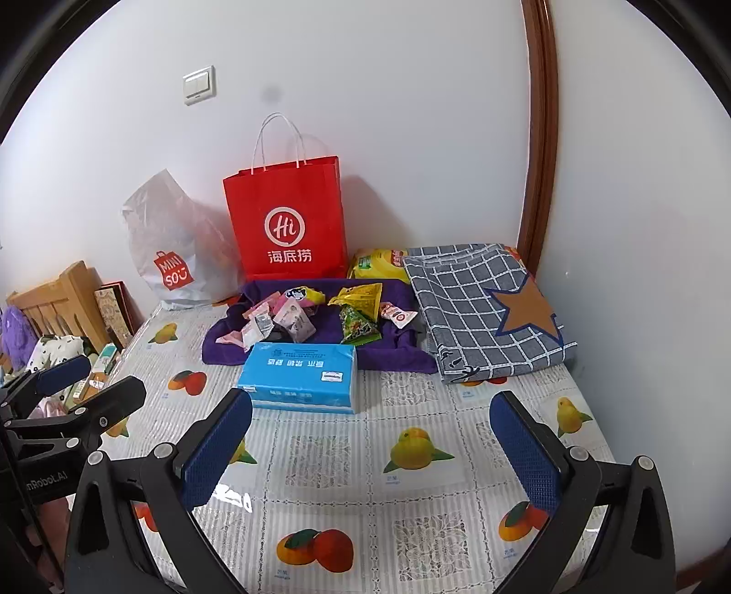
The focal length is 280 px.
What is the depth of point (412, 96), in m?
0.47
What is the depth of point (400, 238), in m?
0.67
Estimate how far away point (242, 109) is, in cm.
46.1
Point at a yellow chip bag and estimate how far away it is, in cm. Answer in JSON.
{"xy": [369, 262], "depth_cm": 60.5}
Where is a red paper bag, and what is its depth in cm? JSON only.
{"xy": [285, 209], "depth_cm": 49.6}
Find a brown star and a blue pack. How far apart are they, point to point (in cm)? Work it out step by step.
Brown star: at (526, 308), depth: about 47.9 cm
Blue pack: at (283, 376), depth: about 34.5 cm
Gap in the image plane: about 41.9 cm
Depth gap = 47.9 - 34.5 = 13.4 cm
Distance = sqrt(gap in the image plane^2 + depth gap^2) = sqrt(41.9^2 + 13.4^2) = 44.0 cm
